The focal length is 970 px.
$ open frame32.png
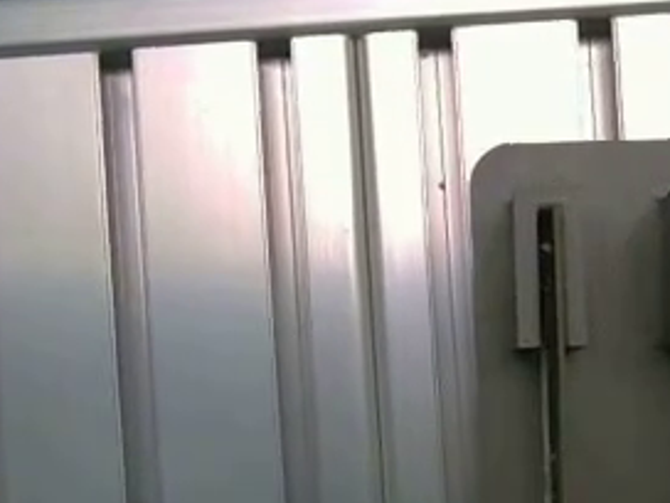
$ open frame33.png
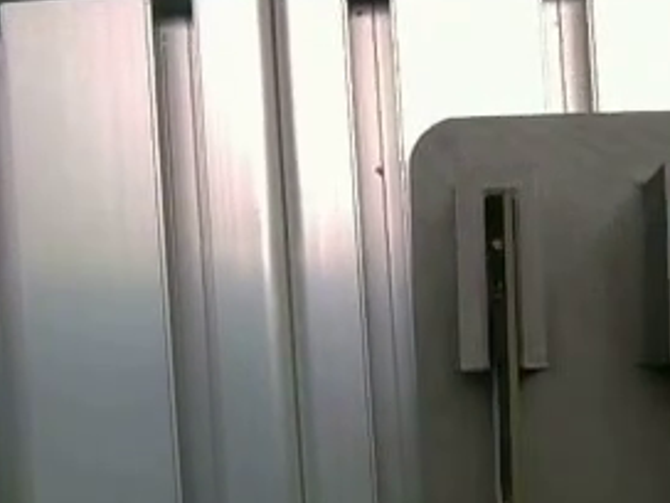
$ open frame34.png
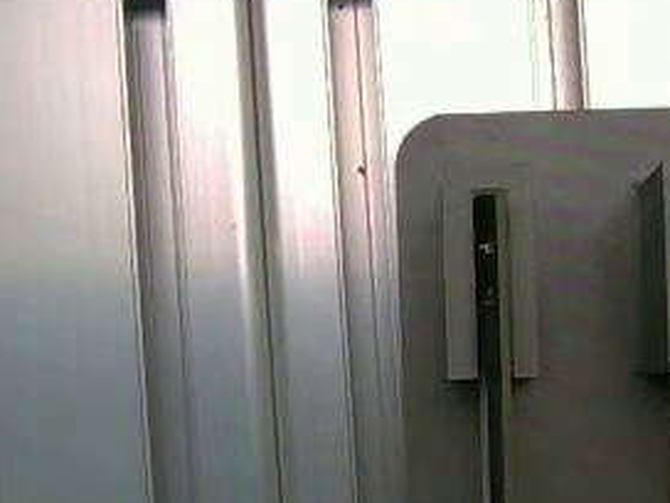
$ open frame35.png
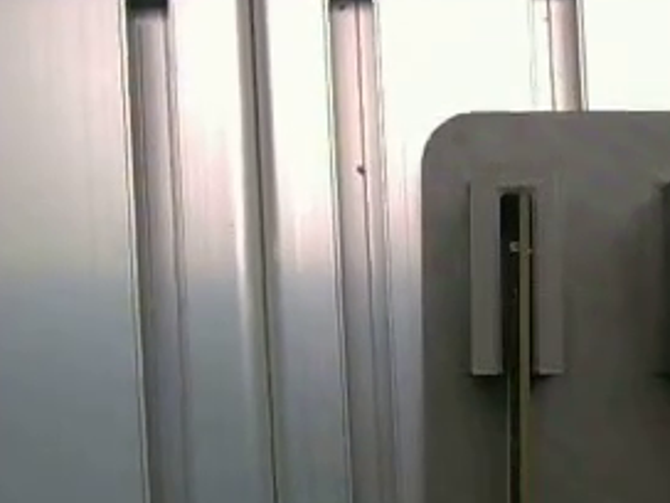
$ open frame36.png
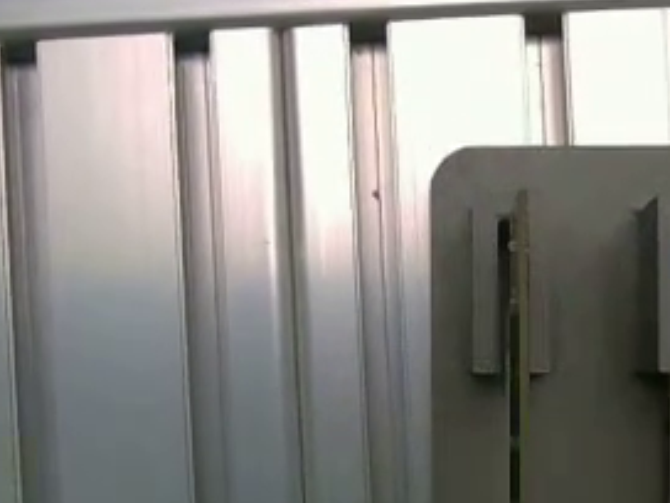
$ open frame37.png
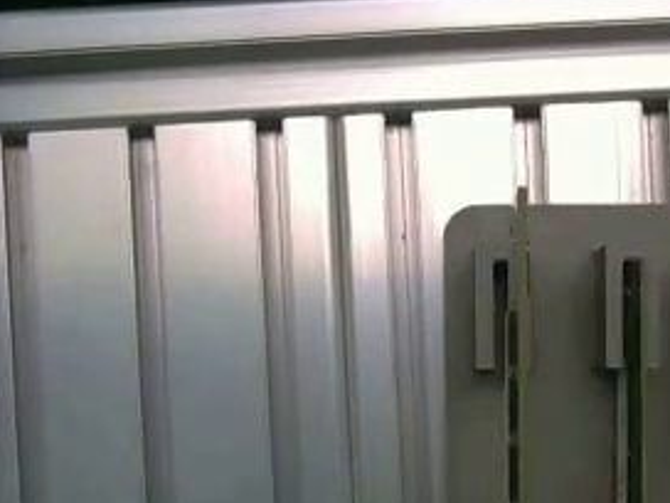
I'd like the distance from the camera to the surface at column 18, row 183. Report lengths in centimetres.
around 32.4 centimetres
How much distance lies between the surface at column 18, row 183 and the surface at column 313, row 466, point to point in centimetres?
around 12.9 centimetres
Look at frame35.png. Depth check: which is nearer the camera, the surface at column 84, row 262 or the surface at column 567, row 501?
the surface at column 567, row 501
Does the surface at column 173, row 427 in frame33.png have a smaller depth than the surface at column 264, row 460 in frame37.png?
yes
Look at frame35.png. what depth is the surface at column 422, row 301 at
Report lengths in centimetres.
around 18.1 centimetres
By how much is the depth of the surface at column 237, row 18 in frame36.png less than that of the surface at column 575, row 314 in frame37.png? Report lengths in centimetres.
4.8 centimetres
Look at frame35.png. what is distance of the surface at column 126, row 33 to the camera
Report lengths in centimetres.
around 20.4 centimetres
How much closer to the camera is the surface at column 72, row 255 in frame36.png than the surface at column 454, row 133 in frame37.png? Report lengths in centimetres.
7.0 centimetres
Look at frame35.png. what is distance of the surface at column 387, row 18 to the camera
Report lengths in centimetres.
around 19.8 centimetres
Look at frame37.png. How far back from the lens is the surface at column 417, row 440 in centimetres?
around 29.2 centimetres
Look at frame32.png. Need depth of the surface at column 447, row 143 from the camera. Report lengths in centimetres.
around 24.7 centimetres
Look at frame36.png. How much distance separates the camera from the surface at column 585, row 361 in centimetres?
around 20.2 centimetres
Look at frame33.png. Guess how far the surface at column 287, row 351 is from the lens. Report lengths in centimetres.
around 20.1 centimetres
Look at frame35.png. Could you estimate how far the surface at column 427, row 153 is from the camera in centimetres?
around 18.6 centimetres
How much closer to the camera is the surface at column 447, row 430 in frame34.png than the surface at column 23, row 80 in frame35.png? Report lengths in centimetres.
3.1 centimetres
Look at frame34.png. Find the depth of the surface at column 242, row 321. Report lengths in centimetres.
around 19.4 centimetres
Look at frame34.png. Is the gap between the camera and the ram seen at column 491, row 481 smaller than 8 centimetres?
no
